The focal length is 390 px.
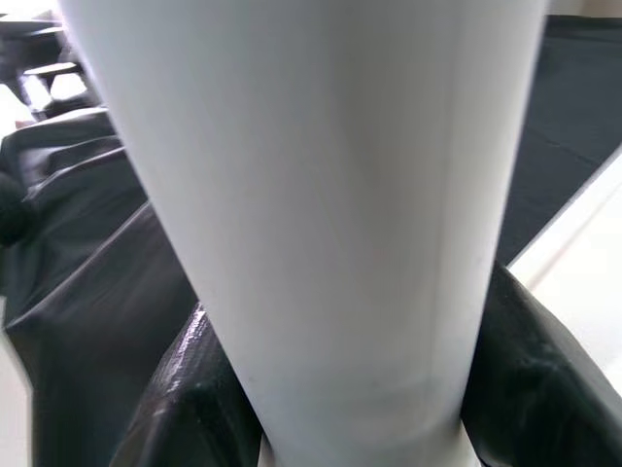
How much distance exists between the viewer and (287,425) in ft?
0.198

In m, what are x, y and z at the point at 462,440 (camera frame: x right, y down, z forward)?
(0.026, 0.036, 0.068)

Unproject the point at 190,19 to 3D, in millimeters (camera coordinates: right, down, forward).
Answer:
(-12, -21, 40)

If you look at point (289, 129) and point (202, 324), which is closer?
point (289, 129)

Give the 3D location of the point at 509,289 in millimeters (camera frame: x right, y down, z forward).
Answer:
(33, 10, 65)

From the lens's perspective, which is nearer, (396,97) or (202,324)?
(396,97)

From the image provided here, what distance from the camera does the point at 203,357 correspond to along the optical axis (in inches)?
2.29

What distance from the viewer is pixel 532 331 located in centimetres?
5.8

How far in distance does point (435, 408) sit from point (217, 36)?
2.27 inches

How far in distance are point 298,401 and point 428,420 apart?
2.0cm

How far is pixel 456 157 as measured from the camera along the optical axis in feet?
0.157

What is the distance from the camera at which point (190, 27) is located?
40 millimetres

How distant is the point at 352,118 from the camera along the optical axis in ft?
0.140

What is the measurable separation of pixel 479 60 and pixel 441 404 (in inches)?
1.88

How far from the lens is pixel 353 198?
4.8cm

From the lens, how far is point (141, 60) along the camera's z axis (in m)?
0.043

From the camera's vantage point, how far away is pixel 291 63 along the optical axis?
4.0 cm

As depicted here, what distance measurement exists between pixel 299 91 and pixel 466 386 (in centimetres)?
5.1
